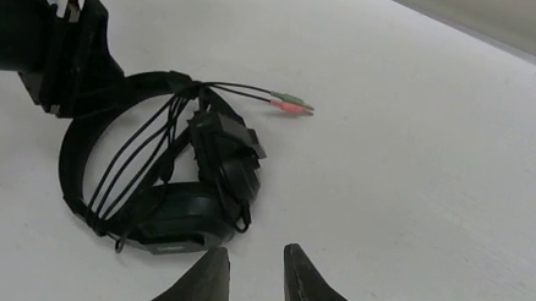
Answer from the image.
> How far do I need to slide sideways to line up with the headphones @ 167,171 (centimeters)? Use a full sentence.
To line the gripper up with the headphones @ 167,171, it needs to move 8.9 centimeters to the left.
> How far must I push the gripper forward so the fingertips line up with the headphones @ 167,171 (centimeters)? Use a full sentence.
Projected onto the approach axis, the distance from the fingertips to the headphones @ 167,171 comes to 21.3 centimeters.
